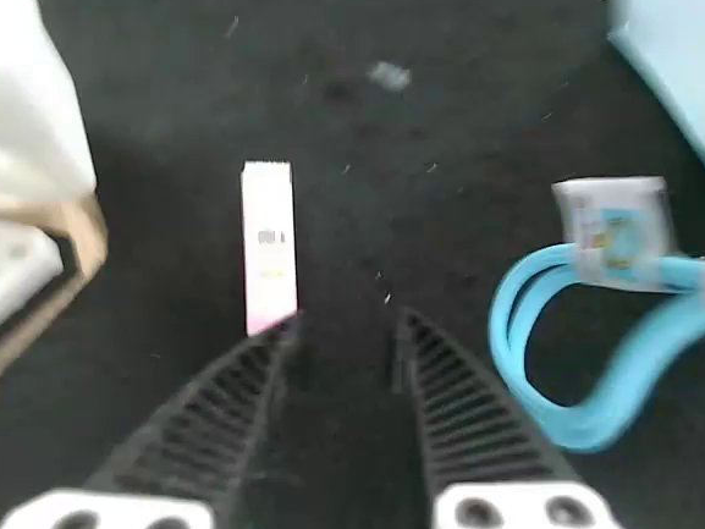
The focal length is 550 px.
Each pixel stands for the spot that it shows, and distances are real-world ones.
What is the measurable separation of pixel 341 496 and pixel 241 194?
0.110m

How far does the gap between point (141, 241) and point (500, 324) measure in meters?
0.132

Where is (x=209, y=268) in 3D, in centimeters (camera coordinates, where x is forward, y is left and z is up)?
(19.4, 5.0, -0.1)

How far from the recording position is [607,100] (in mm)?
241

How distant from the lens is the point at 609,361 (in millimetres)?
212

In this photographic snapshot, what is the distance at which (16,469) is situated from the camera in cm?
17.0

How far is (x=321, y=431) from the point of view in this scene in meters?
0.188

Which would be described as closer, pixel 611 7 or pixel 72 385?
pixel 72 385

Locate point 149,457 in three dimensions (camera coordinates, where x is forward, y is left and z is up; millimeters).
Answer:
(89, 32, -30)

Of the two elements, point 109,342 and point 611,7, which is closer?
point 109,342

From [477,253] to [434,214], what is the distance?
0.022 m

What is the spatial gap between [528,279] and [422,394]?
0.119m

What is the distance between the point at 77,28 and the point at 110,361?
0.404 feet

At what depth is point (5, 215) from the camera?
177mm

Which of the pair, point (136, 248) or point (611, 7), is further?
point (611, 7)

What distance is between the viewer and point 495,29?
24.1 cm

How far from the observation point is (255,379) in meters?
0.111

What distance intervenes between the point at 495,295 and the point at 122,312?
13.3 cm

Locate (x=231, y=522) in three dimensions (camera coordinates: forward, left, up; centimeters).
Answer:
(8.0, 1.7, -3.7)

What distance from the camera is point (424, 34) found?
23.4cm

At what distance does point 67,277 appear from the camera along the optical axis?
185mm
